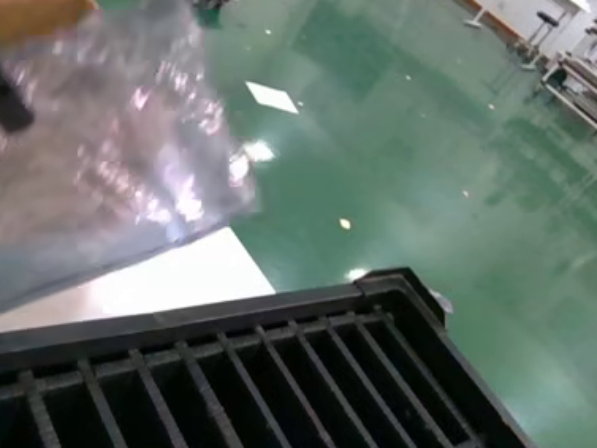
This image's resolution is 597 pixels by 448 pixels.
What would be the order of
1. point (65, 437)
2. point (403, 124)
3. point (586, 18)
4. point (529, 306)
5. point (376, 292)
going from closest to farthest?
1. point (65, 437)
2. point (376, 292)
3. point (529, 306)
4. point (403, 124)
5. point (586, 18)

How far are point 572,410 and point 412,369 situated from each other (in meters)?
2.20

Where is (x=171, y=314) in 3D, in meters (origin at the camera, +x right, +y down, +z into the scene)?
(-0.090, 0.064, 0.434)

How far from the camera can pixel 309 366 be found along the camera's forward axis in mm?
514

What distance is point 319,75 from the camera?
3641 mm

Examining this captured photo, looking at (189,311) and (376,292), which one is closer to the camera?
(189,311)

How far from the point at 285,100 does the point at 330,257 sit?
1120mm

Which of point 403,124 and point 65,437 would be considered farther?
point 403,124

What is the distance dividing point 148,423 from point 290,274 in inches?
67.40

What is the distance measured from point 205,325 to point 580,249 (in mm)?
3873

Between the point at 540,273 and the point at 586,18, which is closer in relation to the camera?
the point at 540,273

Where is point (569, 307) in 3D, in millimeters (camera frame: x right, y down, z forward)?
(1316, 414, 3167)

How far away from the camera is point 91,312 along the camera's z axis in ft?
1.91

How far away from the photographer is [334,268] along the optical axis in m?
2.27

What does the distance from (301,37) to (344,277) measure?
2.23 metres

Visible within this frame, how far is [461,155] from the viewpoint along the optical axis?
398.1 cm

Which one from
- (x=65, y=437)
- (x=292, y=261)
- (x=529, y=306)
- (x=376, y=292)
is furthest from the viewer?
(x=529, y=306)

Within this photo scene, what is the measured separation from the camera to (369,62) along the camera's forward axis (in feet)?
14.34

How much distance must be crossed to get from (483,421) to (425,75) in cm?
458.7

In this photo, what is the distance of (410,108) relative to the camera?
13.497 feet

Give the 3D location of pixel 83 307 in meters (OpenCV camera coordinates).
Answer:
(-0.208, 0.081, 0.581)

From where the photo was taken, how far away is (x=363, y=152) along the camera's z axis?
3166mm

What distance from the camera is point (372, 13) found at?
5333 mm
